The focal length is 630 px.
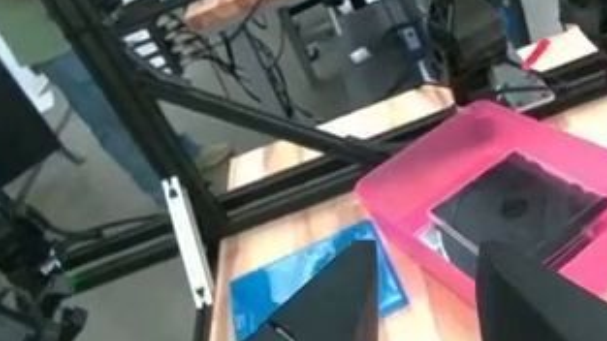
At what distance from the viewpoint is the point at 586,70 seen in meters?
0.741

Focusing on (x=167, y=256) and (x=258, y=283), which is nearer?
(x=258, y=283)

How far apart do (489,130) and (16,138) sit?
309.9 centimetres

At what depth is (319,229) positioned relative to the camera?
0.740 m

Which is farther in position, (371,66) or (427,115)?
(371,66)

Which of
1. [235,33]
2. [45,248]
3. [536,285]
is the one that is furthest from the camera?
[235,33]

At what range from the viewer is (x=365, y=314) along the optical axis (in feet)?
0.265

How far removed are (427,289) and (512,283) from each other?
0.529m

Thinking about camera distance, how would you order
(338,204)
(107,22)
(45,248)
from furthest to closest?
(45,248)
(338,204)
(107,22)

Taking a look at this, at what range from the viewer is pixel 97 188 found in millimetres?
3151

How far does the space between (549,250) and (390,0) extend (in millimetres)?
2263

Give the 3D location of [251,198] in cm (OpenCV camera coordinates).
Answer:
(-6.4, 3.6, 82.5)

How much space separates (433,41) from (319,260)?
274 millimetres

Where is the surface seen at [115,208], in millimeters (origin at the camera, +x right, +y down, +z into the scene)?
(-823, 168, 2926)

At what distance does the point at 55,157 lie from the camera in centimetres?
363.6

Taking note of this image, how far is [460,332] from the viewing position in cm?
53.9

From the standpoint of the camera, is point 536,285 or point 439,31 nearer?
point 536,285

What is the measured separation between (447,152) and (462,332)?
0.737 feet

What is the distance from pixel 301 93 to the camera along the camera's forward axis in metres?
2.815

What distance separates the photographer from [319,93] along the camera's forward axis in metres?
2.775

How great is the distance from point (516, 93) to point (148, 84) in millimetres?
412

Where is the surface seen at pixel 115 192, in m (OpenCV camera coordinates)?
(-0.855, 0.103, 3.036)

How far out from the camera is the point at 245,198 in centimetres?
82.8
